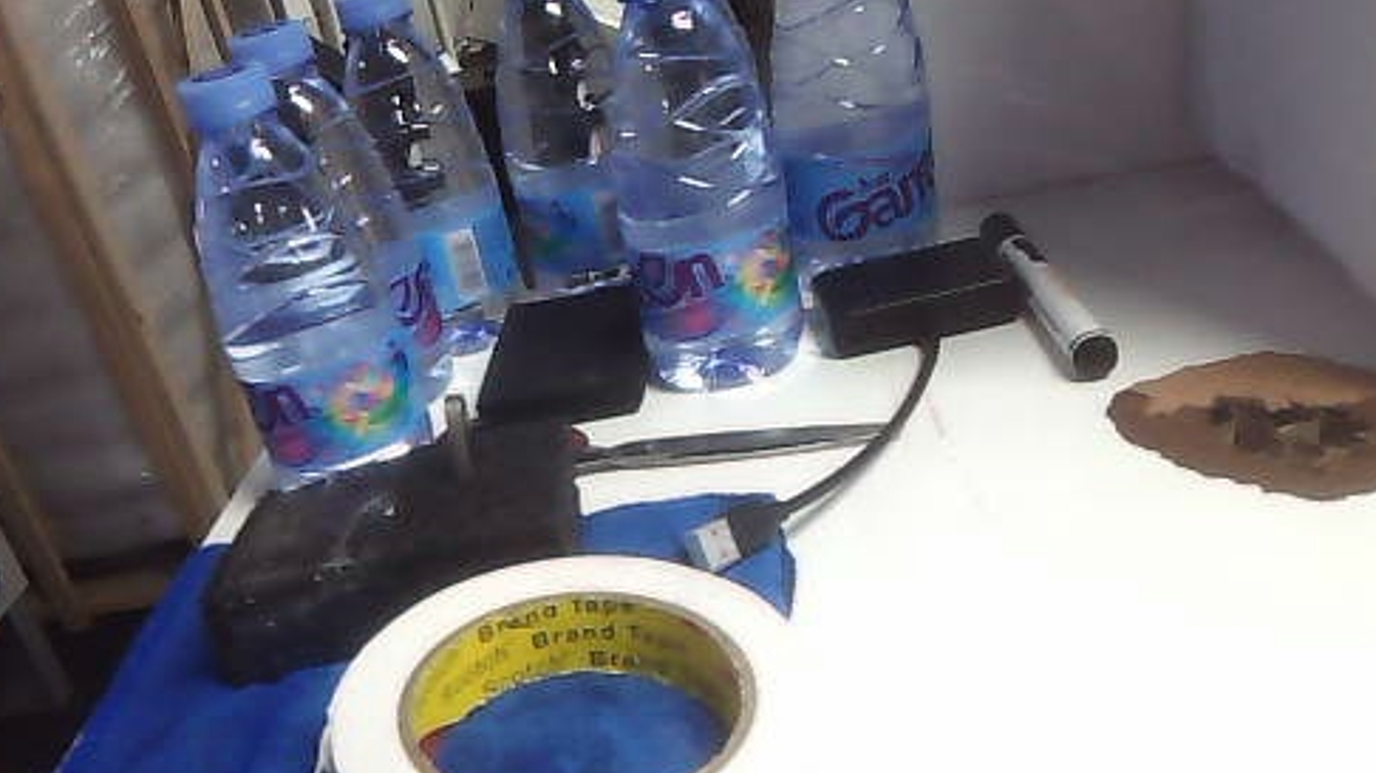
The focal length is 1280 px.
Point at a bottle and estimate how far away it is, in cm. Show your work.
Position in the image: (703, 222)
Opposite edges: (615, 179), (771, 150)
Size in the image = √((771 − 615)² + (179 − 150)²) = 159 px
Real size ≈ 6.0 cm
Distance = focal length × real size ÷ size in the image = 1280 × 6.0 ÷ 159 = 48.3 cm
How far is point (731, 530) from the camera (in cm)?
39.9
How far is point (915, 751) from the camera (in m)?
0.332
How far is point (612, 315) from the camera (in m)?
0.579
